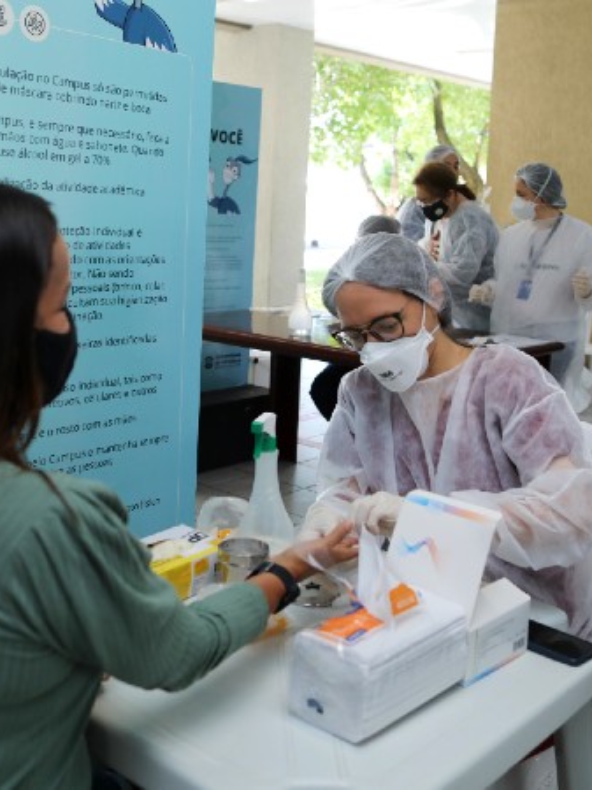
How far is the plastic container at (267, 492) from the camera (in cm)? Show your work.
Opposite edges: (252, 422), (272, 553)
Real size ≈ 21.5 cm
Apparent size = √((272 − 252)² + (553 − 422)²) = 133 px
Focal length ≈ 980 px
Distance = focal length × real size / apparent size = 980 × 21.5 / 133 = 158.4 cm
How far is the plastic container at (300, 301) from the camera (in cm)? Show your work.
Opposite edges: (304, 269), (298, 336)
Real size ≈ 30.2 cm
Apparent size = √((304 − 298)² + (336 − 269)²) = 67 px
Distance = focal length × real size / apparent size = 980 × 30.2 / 67 = 441.7 cm
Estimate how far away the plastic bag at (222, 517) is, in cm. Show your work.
Opposite edges: (196, 515), (245, 515)
Real size ≈ 8.3 cm
Apparent size = 245 − 196 = 49 px
Distance = focal length × real size / apparent size = 980 × 8.3 / 49 = 166.0 cm
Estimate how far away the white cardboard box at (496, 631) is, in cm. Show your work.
Opposite edges: (502, 578), (492, 672)
Real size ≈ 11.4 cm
Apparent size = √((502 − 492)² + (672 − 578)²) = 95 px
Distance = focal length × real size / apparent size = 980 × 11.4 / 95 = 117.6 cm
